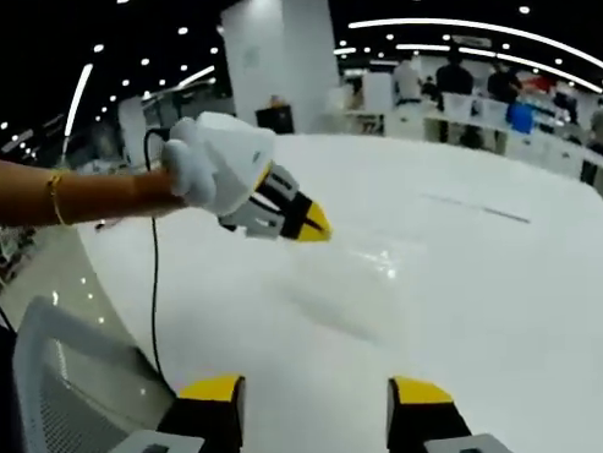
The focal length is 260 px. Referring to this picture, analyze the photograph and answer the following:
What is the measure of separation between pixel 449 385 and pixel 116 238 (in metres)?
0.795

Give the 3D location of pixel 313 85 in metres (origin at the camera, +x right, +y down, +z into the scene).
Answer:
(0.126, -1.691, 2.753)

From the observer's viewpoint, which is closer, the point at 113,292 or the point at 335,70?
the point at 113,292

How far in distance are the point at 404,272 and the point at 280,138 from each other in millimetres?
1208

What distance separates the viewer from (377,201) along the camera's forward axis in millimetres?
534

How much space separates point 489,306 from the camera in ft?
0.818

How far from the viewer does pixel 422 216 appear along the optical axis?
1.510ft

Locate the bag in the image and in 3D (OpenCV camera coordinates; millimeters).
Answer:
(379,261), at (114, 50, 363)

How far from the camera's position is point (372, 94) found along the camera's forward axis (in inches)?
89.18

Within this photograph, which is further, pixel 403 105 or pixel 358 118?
pixel 358 118

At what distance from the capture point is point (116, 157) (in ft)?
14.586

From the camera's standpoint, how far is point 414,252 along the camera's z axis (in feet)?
1.206

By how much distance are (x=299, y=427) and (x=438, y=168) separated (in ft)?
2.476

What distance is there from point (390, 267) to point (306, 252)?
0.439 ft

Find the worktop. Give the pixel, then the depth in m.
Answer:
(508,307), 0.239 m

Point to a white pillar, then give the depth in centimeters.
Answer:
[281, 56], 234.2 centimeters

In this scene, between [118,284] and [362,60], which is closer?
[118,284]

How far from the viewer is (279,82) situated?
2.521m

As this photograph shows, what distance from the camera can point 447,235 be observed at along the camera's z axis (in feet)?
1.290

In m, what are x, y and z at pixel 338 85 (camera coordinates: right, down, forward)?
(0.464, -1.914, 3.086)
